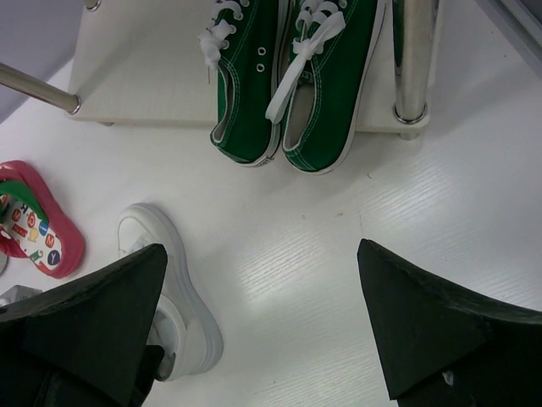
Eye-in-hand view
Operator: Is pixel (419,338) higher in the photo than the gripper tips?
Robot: no
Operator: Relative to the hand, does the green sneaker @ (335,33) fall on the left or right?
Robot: right
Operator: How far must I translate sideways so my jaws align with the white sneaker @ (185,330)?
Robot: left 9.6 cm
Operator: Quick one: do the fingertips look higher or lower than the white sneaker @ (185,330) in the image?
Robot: higher
